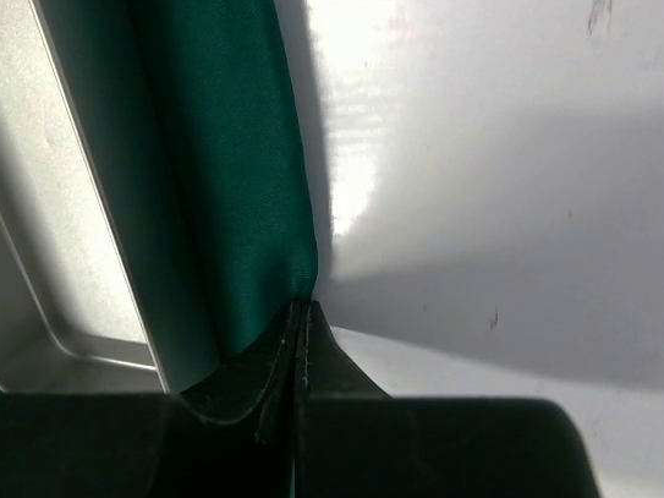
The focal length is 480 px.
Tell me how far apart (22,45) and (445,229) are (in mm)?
132

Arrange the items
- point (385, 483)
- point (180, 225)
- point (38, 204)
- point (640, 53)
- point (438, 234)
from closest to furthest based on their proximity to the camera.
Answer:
point (385, 483), point (640, 53), point (438, 234), point (180, 225), point (38, 204)

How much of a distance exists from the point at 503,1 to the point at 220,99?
68 mm

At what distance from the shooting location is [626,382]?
0.122 metres

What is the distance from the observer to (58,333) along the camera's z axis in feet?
0.651

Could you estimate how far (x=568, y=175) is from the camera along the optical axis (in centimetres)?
10.4

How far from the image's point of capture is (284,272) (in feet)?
0.458

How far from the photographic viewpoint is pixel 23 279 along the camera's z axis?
18.6 centimetres

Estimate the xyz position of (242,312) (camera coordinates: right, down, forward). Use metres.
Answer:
(-0.029, 0.020, 0.153)

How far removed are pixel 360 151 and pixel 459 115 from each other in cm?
2.5

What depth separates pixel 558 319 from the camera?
0.395ft

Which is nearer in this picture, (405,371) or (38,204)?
(405,371)

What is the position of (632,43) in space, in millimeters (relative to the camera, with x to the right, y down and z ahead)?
(56, -38, 90)

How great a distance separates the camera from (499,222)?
11.4 centimetres

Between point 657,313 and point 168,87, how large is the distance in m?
0.132

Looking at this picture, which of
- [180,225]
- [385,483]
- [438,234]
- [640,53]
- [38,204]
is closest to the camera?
[385,483]

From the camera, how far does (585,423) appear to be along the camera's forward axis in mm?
132

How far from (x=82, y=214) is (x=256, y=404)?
0.121 metres

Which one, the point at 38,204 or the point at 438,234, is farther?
the point at 38,204

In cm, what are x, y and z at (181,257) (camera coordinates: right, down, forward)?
(-4.6, 0.3, 14.7)

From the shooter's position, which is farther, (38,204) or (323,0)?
(38,204)

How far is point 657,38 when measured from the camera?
3.48 inches

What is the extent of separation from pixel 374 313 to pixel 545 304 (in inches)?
1.78
